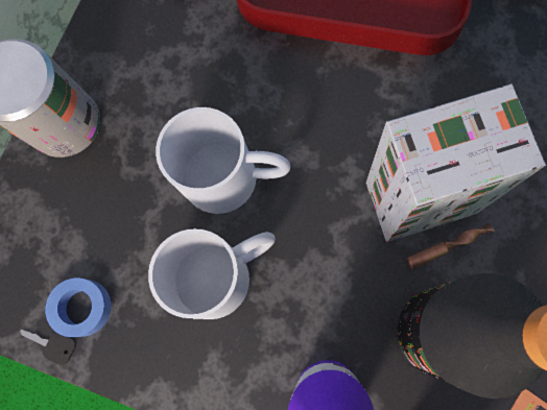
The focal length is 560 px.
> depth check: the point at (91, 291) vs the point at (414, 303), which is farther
point at (91, 291)
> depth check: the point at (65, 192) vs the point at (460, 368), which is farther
point at (65, 192)
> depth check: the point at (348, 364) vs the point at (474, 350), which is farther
point at (348, 364)
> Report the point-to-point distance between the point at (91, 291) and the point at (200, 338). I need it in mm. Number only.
110
